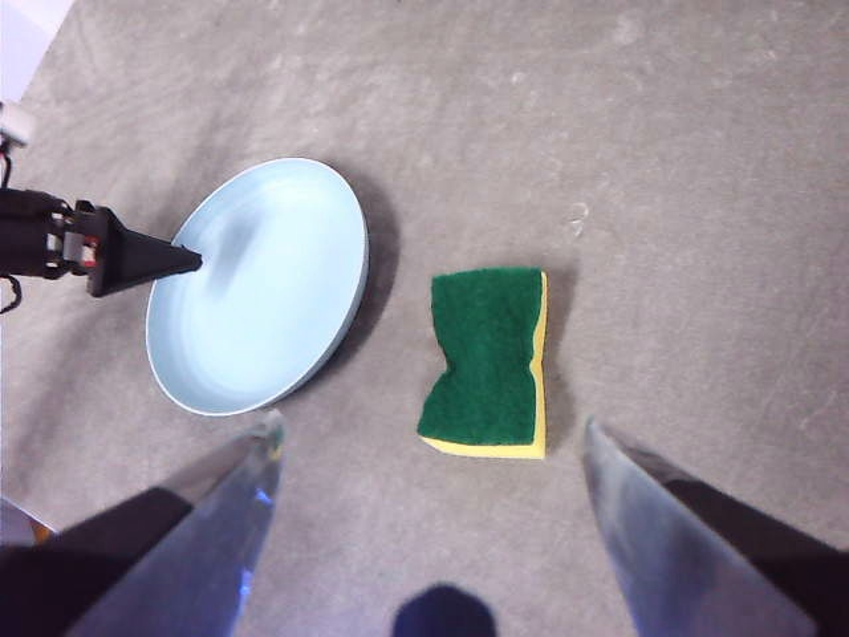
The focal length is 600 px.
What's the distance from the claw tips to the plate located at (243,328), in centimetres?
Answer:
About 35 centimetres from the plate located at (243,328).
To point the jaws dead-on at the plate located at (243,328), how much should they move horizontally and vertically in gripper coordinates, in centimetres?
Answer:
It's 14 centimetres to the left and 10 centimetres down in the gripper's frame.
